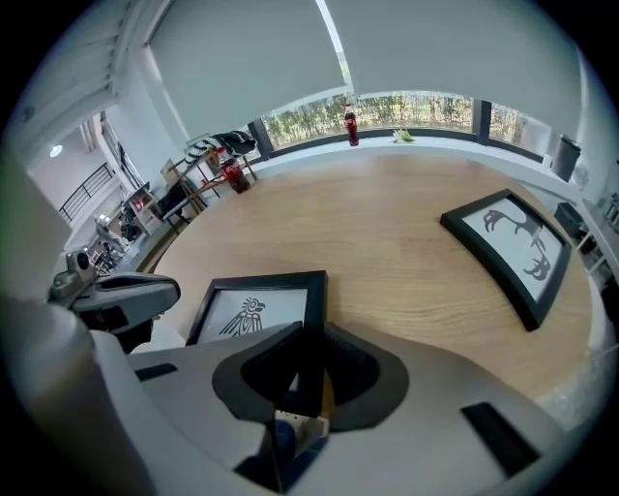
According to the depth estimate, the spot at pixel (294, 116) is 947 millimeters from the camera.
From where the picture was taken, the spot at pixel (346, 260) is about 154 millimeters away.
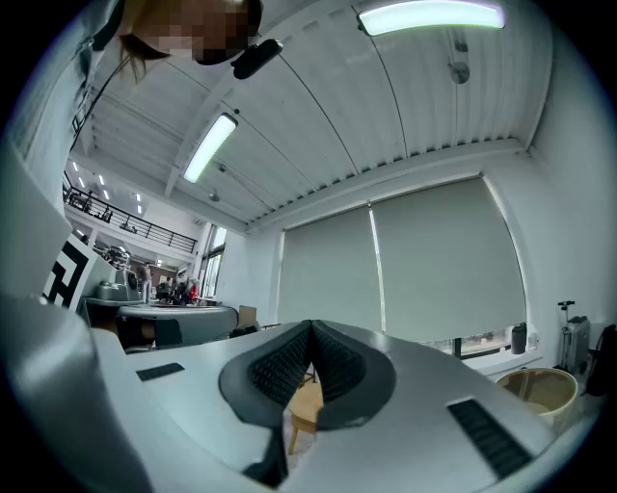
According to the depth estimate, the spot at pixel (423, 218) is 1615 millimeters from the camera.
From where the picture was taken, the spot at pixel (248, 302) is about 2764 millimeters away.
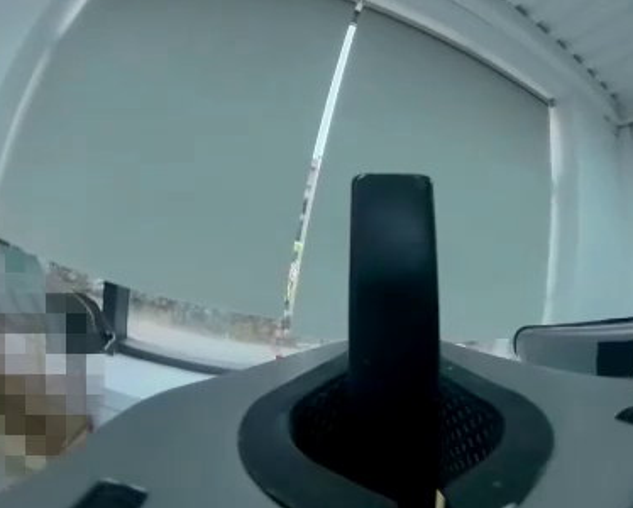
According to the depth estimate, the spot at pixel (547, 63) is 1104 millimeters from the camera.
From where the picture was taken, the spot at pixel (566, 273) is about 1330 millimeters away.
